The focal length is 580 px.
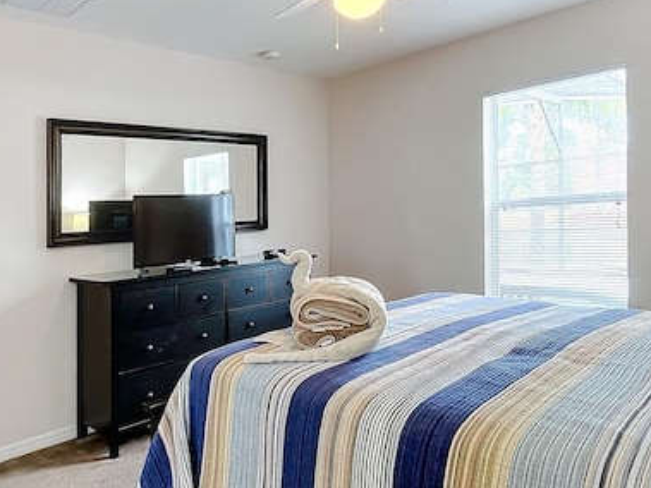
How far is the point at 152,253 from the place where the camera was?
3630 millimetres

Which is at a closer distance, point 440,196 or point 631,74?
point 631,74

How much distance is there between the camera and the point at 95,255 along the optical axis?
3646 millimetres

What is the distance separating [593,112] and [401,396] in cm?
268

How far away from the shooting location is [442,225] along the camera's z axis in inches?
167

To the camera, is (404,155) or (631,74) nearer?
(631,74)

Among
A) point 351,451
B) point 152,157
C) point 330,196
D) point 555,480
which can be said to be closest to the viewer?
point 555,480

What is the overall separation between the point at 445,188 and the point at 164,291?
207cm

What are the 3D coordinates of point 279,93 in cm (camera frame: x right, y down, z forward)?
(-38, -123, 465)

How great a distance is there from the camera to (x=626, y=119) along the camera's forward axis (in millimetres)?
3285

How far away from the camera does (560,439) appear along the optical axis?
49.0 inches

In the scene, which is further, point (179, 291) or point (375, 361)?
point (179, 291)

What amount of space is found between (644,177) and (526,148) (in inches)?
30.4

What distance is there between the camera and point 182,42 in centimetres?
376

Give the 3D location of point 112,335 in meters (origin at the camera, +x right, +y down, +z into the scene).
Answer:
(-1.19, 0.50, 3.24)

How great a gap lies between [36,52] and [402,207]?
2.73 meters

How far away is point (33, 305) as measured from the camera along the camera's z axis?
3.38 m

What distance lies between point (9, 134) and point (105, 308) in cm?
114

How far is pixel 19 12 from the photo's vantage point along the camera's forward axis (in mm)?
3067

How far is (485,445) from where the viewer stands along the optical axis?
1.27 metres

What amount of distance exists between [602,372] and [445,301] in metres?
1.10

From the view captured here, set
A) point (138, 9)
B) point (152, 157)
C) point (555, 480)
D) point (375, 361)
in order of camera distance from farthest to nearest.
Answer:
point (152, 157) > point (138, 9) > point (375, 361) > point (555, 480)

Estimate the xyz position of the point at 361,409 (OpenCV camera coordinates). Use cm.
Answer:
(9, 40, 147)
